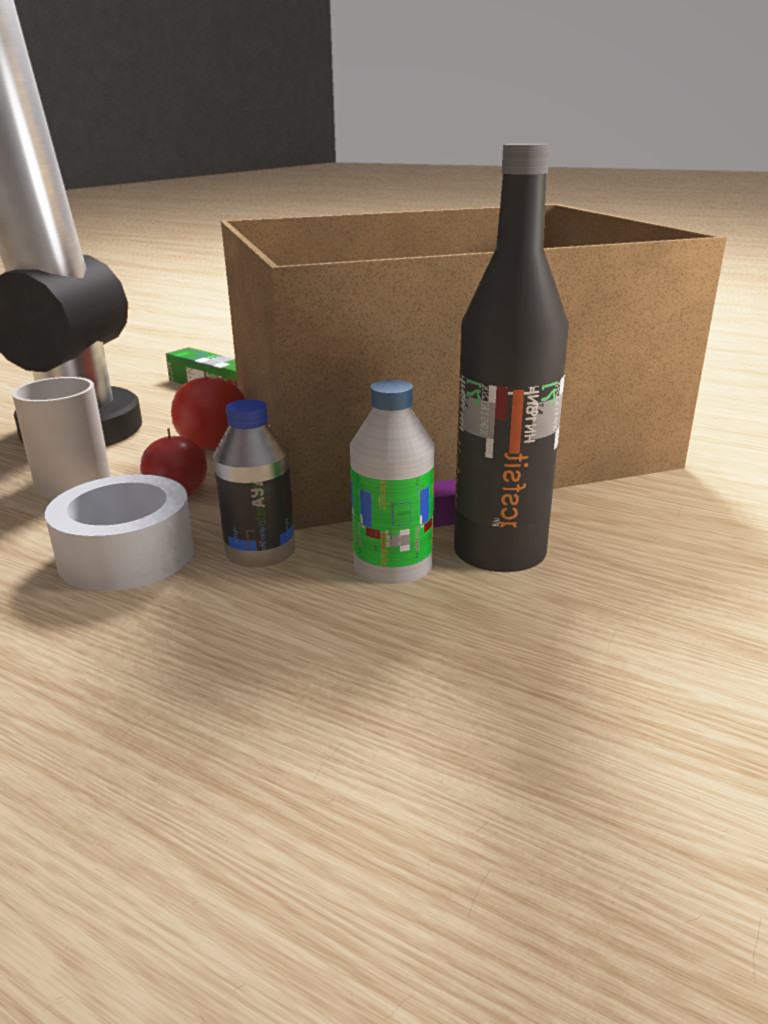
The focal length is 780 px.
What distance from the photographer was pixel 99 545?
1.871ft

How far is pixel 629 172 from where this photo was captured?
14.368ft

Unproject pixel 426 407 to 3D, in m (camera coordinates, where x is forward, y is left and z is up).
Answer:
(0.658, -0.036, 0.089)

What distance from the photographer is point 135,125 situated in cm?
405.3

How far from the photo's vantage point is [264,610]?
0.563 m

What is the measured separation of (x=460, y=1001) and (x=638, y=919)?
0.294ft

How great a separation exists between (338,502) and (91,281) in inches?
14.93

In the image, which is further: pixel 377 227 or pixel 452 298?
pixel 377 227

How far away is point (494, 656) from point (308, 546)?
0.661 feet

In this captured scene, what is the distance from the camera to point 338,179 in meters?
4.173

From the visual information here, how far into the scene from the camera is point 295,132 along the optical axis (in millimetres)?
5161

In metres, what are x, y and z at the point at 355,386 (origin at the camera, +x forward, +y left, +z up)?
(0.630, 0.023, 0.102)

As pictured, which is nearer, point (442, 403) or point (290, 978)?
point (290, 978)

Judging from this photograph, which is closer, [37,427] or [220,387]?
[37,427]

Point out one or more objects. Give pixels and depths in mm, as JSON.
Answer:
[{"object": "bottle", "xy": [511, 383], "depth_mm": 536}]

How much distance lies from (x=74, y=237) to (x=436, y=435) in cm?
43.6

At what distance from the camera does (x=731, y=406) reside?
935mm

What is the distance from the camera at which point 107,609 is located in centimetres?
56.6
